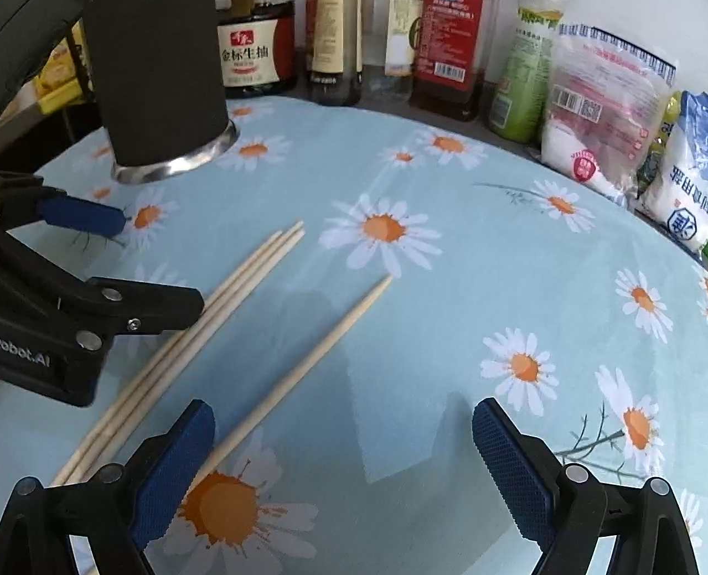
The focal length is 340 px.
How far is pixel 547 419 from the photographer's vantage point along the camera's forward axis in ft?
0.389

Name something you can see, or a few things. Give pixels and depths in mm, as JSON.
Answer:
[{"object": "blue daisy tablecloth", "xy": [451, 302], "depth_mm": 156}]

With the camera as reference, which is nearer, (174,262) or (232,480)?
(232,480)

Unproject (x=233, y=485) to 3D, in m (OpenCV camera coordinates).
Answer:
(-0.041, 0.067, 0.097)

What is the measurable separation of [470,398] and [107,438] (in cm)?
14.7

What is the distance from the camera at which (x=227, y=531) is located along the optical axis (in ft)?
0.282

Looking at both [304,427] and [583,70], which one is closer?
[304,427]

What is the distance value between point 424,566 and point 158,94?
0.291 m

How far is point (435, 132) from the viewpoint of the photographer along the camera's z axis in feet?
0.923

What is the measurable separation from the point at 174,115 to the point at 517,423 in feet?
0.896

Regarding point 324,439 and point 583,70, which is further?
point 583,70

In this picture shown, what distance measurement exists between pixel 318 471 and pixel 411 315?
7.7 centimetres

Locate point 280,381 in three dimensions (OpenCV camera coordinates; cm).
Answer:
(-2.8, 3.6, 12.5)

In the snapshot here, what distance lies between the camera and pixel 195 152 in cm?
22.6

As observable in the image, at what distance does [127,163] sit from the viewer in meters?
0.209

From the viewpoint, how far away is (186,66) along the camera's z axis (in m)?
0.178

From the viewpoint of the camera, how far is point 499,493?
3.91 inches

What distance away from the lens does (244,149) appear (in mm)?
245
